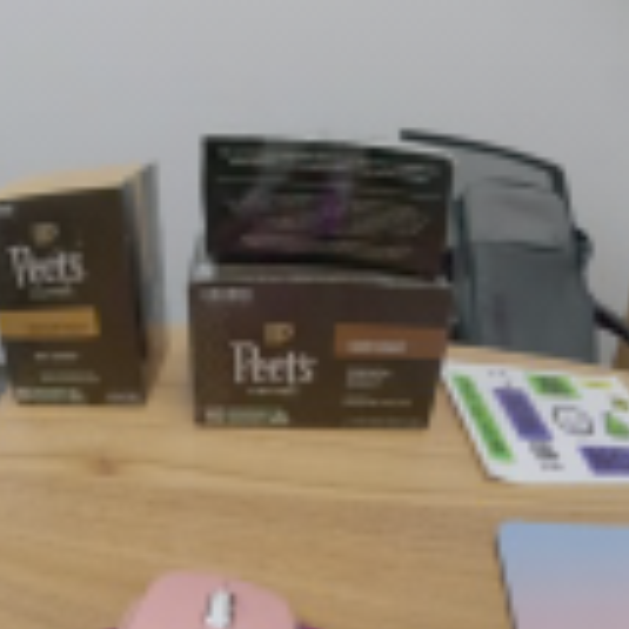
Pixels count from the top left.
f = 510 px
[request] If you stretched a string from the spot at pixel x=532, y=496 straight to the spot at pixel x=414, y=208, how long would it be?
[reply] Approximately 0.176 m.
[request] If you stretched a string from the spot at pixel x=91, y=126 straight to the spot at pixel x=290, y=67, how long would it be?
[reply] Approximately 0.606 m.
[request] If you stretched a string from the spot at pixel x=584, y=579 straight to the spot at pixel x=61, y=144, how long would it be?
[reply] Approximately 1.612 m.
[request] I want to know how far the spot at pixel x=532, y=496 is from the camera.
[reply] Approximately 0.275 m.
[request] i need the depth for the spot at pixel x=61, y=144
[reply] Approximately 1.385 m.
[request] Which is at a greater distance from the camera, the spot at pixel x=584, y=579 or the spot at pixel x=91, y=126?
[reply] The spot at pixel x=91, y=126.
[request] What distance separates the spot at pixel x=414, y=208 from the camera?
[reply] Approximately 0.274 m.
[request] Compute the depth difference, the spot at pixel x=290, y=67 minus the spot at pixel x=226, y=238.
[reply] Approximately 1.088 m.
